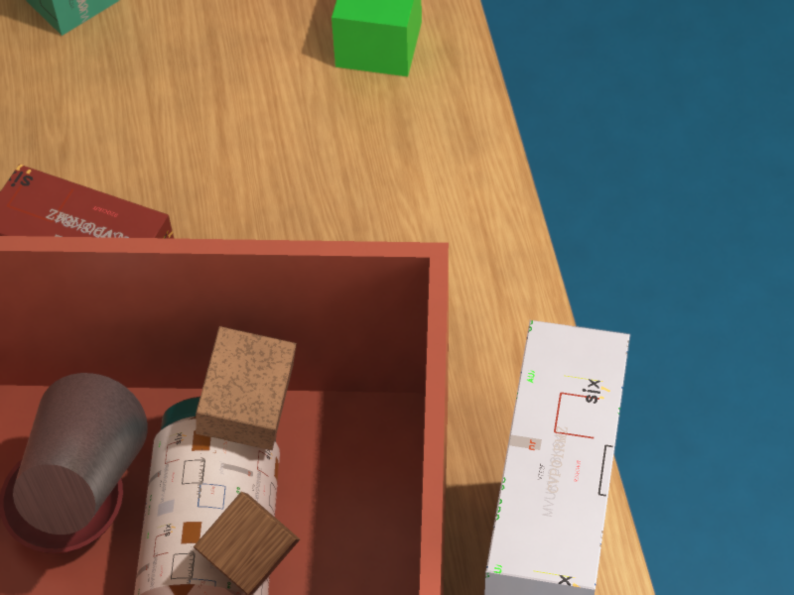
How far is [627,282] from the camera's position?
6.998 feet

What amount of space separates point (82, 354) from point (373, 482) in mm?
218

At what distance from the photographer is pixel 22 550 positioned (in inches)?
45.34

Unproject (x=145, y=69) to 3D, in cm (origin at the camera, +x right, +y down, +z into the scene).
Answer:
(-20.3, -18.4, 138.8)

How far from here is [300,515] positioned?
1161 mm

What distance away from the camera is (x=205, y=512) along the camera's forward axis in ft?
3.52

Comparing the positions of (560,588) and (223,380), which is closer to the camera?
(560,588)

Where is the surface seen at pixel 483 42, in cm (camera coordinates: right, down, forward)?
(7.0, -20.7, 139.6)

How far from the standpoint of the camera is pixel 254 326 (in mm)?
1147

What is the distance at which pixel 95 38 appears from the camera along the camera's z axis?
1.41 metres

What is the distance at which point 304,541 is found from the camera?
3.774 feet

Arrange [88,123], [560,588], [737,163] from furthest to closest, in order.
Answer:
1. [737,163]
2. [88,123]
3. [560,588]

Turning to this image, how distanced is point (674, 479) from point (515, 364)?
2.644ft

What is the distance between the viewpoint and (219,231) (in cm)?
129.8

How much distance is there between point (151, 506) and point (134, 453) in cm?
4.6

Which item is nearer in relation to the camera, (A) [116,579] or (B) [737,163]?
(A) [116,579]

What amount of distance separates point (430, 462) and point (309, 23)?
535mm
